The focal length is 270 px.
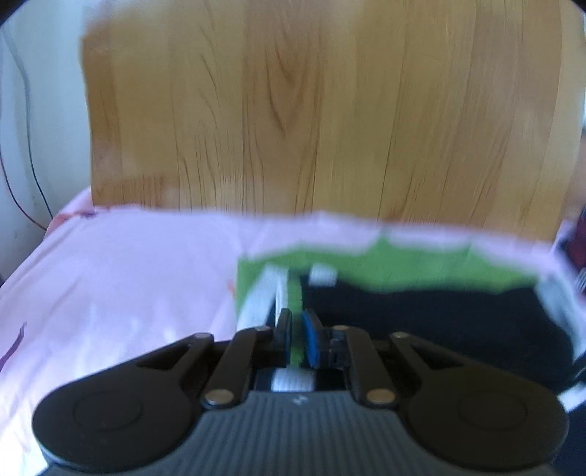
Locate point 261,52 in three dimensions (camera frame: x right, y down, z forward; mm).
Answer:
(-44, -217, 240)

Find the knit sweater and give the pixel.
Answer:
(403, 293)

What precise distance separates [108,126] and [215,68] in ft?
0.528

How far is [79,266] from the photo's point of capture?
22.1cm

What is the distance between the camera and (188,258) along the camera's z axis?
0.256m

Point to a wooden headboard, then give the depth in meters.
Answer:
[311,110], 0.282 meters

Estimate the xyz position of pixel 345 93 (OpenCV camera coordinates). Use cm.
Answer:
(4.9, -17.7, 26.8)

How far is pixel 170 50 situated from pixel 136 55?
0.045 m

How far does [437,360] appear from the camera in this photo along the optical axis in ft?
0.240

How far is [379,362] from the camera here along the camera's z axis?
0.075 meters

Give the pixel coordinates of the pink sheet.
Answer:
(128,278)

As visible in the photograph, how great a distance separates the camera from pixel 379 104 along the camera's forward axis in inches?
10.76

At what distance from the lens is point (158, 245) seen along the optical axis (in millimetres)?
268

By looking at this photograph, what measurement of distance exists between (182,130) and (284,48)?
15.2 cm

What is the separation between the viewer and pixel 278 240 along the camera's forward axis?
0.296 meters

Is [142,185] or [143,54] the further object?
[142,185]

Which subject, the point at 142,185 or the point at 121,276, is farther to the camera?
the point at 142,185

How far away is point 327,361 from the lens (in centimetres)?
10.2

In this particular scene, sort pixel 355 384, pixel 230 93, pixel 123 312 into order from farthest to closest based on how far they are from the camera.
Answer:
1. pixel 230 93
2. pixel 123 312
3. pixel 355 384

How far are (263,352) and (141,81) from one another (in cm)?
33.0
